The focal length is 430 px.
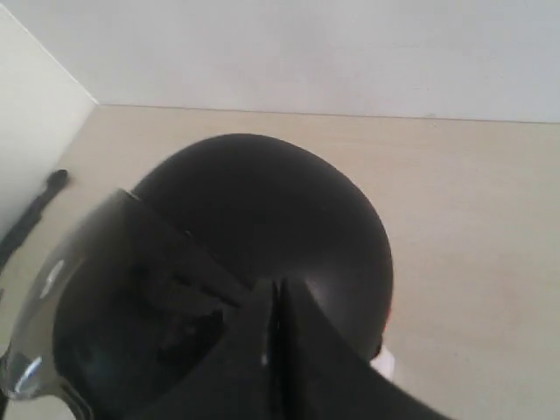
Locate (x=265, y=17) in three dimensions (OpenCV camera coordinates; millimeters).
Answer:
(-19, -254, 634)

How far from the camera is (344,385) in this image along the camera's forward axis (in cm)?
6.9

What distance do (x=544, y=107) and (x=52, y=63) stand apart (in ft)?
3.149

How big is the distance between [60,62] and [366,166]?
71.8 centimetres

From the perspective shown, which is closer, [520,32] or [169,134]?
[520,32]

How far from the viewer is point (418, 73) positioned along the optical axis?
0.626m

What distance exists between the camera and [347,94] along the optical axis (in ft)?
2.350

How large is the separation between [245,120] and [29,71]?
484 millimetres

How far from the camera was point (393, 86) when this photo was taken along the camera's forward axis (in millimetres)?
667

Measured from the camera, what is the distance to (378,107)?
0.721m

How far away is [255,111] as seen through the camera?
860mm

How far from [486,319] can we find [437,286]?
0.216 ft

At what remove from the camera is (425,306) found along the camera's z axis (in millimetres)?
546

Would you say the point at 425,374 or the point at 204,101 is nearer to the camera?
the point at 425,374

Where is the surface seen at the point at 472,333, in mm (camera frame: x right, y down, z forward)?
(228, 167, 511)

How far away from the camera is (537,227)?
554 mm

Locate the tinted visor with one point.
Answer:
(106, 290)
